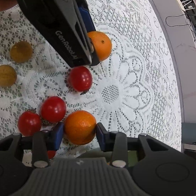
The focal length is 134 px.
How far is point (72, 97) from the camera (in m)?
0.186
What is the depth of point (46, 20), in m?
0.062
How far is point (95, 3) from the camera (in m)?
0.216
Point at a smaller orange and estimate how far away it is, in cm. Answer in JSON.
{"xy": [79, 127], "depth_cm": 13.7}
